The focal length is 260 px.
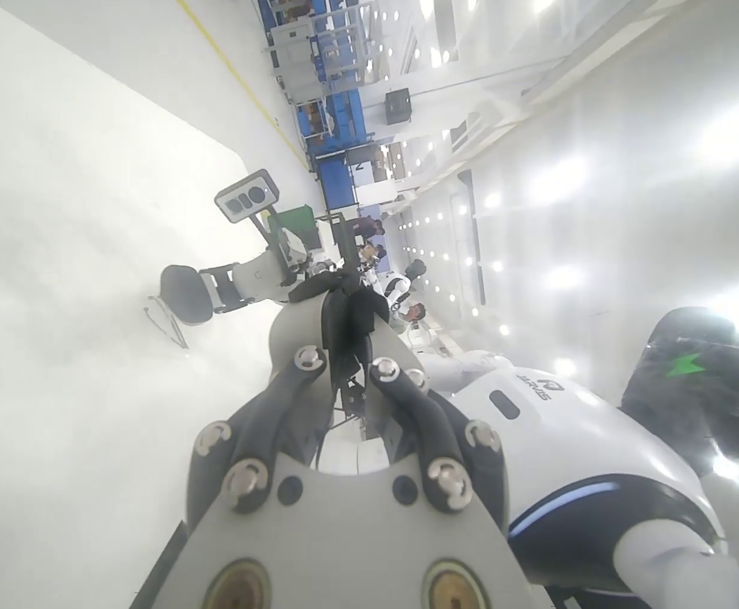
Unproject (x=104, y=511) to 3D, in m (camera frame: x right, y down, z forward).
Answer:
(-0.264, 0.205, 0.253)

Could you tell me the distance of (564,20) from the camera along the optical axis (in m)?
3.64

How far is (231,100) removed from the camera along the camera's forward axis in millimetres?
2317

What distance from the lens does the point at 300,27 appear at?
366.8 cm

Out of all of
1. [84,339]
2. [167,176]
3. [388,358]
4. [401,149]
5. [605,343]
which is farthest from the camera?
[401,149]

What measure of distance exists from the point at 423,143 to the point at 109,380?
6.74 m

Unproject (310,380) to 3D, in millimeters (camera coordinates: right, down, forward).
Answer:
(-20, 25, 87)

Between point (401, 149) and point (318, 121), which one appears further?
point (401, 149)

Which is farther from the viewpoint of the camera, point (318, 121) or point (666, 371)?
point (318, 121)

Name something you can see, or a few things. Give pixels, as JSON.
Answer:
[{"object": "thin zip tie", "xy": [179, 333]}]

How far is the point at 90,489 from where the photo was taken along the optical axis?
0.24 m

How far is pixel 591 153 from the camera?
383.9 cm

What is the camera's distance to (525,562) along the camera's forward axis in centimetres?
34.2

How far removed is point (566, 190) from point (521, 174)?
83.1 centimetres

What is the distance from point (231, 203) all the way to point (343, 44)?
5.25m

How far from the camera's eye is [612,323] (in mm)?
4069

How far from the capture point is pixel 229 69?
238.5 centimetres

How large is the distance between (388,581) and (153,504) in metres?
0.41
